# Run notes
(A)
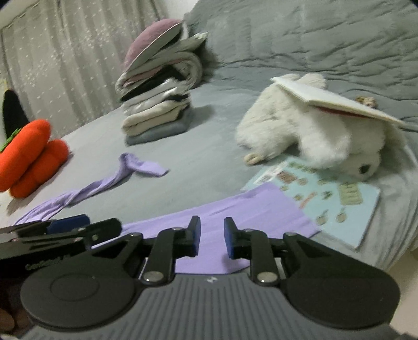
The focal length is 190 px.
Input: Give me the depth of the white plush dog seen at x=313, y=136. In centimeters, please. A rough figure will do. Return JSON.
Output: {"result_cm": 21}
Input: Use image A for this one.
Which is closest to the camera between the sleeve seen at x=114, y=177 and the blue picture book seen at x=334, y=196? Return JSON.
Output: {"result": "blue picture book"}
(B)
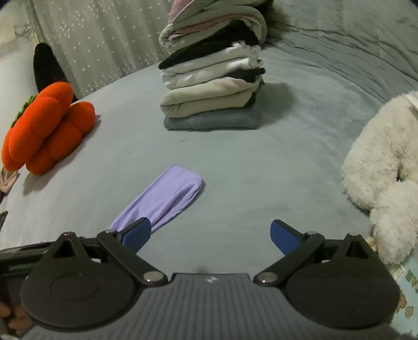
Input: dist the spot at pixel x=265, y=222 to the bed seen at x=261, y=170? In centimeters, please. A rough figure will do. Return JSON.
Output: {"result_cm": 8}
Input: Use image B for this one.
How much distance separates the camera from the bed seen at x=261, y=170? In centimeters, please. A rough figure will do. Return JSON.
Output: {"result_cm": 26}
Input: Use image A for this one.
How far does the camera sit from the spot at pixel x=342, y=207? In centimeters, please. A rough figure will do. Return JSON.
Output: {"result_cm": 18}
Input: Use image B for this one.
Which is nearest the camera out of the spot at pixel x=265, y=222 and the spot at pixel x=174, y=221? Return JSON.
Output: {"result": "spot at pixel x=265, y=222"}
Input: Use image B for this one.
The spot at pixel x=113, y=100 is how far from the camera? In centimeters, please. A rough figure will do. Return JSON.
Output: {"result_cm": 81}
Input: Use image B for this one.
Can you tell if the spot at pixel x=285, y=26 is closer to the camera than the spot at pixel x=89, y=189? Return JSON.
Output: {"result": false}
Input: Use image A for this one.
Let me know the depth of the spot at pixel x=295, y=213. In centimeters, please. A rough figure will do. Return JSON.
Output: {"result_cm": 20}
